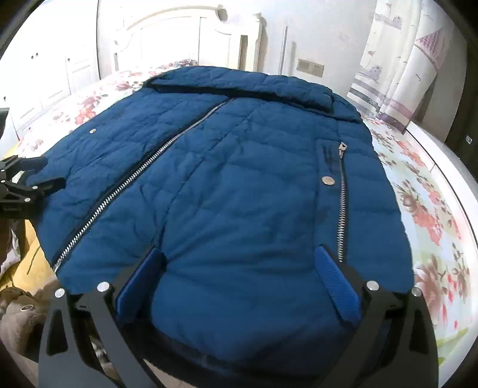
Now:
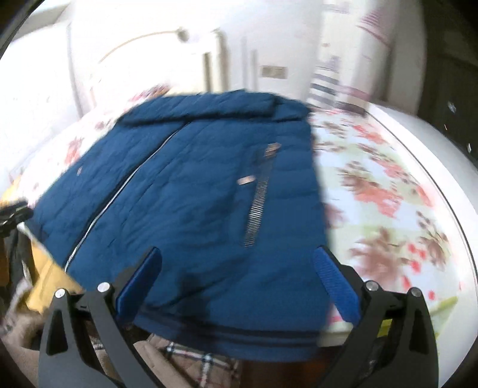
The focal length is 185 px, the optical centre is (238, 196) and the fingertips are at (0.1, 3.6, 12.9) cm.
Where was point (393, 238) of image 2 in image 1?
[439, 267]
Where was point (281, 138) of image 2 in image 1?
[345, 138]
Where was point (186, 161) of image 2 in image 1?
[246, 141]
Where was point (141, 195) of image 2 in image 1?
[188, 176]
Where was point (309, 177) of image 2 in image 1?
[387, 191]
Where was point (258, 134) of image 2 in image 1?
[322, 128]
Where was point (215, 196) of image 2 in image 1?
[298, 195]
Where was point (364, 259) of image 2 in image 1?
[422, 285]
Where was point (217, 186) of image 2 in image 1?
[297, 182]
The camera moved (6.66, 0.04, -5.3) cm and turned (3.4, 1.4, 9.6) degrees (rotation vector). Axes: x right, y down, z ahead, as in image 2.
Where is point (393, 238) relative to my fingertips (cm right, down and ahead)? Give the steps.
Same point in image 1: (439, 267)
Lens distortion: too large to triangulate
Estimated depth ~ 16.0 cm
Right of the camera ~ 18.7 cm
Down from the camera ~ 5.1 cm
From the fingertips = (right, down, depth) - fingertips = (18.7, 5.1, 16.0) - (0.1, 3.6, 12.9) = (18.6, 1.5, 3.1) cm
Between the fingers? no
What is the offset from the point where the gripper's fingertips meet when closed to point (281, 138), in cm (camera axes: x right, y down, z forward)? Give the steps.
Same point in image 1: (345, 138)
Lens distortion: too large to triangulate
Estimated depth ~ 28.7 cm
Right of the camera ~ 7.1 cm
Down from the camera ~ -9.5 cm
From the fingertips = (right, down, depth) - fingertips = (7.1, -9.5, 28.7) - (0.1, 3.6, 12.9) = (7.0, -13.1, 15.8) cm
Between the fingers? no
